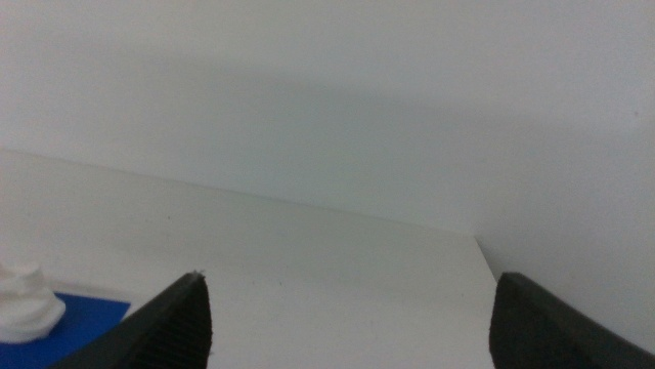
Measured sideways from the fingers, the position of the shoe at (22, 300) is 0.234m to the left.
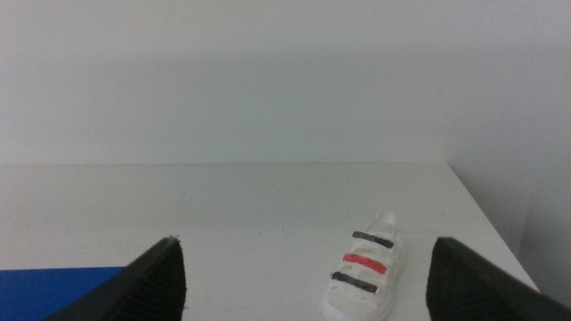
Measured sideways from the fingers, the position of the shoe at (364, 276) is 0.060m to the right.
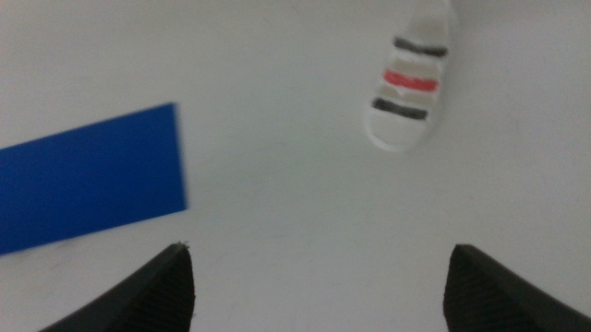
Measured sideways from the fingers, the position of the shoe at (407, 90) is 0.074m to the right.
